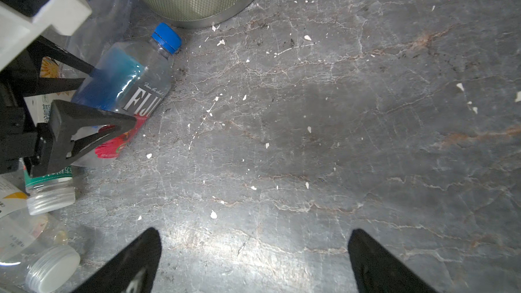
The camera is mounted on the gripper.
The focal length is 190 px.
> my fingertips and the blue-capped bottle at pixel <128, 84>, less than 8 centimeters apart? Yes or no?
No.
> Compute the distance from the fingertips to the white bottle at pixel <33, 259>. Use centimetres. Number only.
28.6
